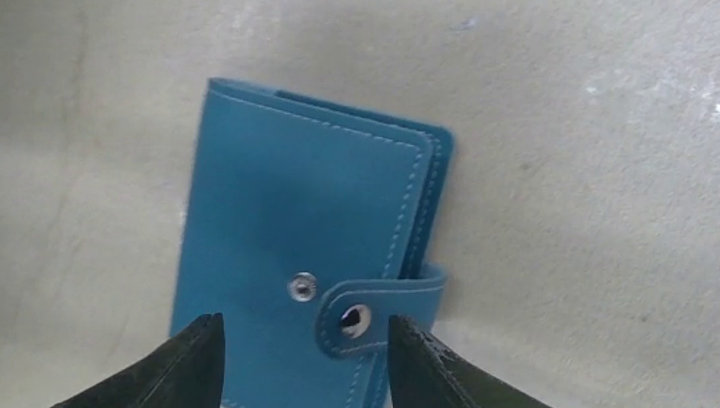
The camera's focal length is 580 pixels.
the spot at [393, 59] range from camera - 178 millimeters
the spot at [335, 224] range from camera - 168 millimeters
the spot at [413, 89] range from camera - 178 millimeters
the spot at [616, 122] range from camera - 168 millimeters
